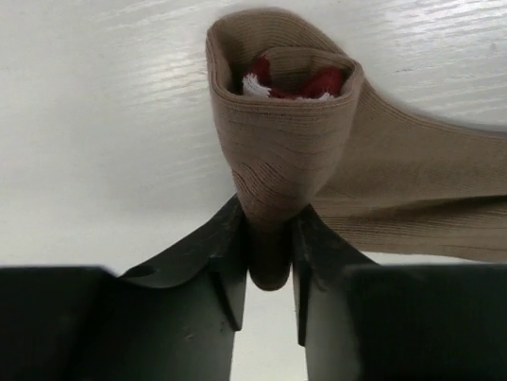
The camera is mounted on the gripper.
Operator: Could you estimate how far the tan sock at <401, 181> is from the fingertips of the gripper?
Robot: Roughly 5.2 centimeters
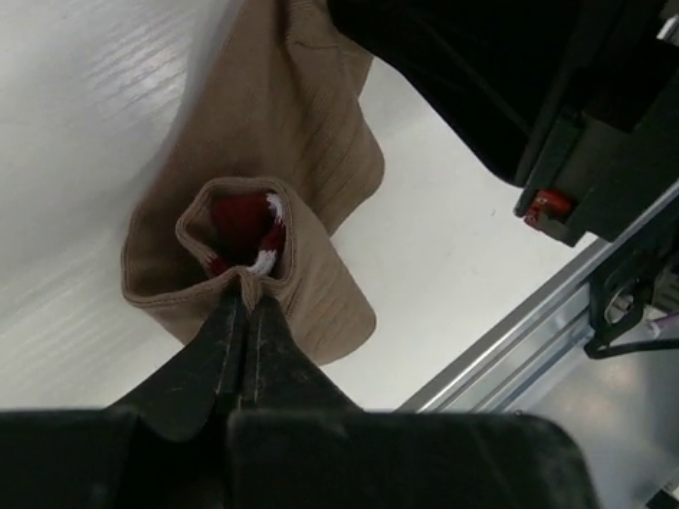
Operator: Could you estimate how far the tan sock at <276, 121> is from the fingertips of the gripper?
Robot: Roughly 6.3 centimeters
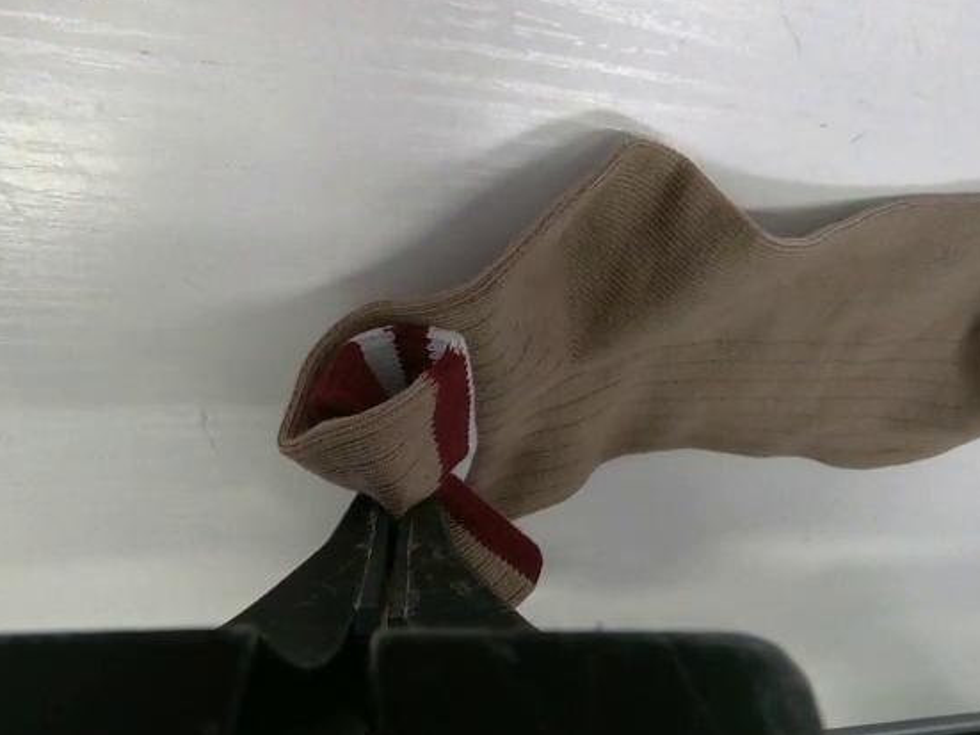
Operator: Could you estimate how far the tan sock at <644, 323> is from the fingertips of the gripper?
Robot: Roughly 6.8 centimeters
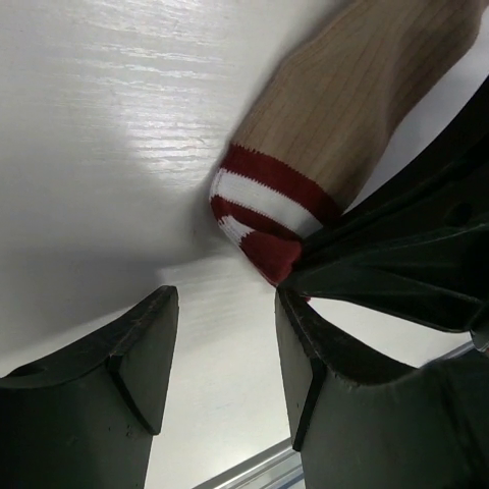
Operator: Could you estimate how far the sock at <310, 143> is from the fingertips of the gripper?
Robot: Roughly 6.7 centimeters
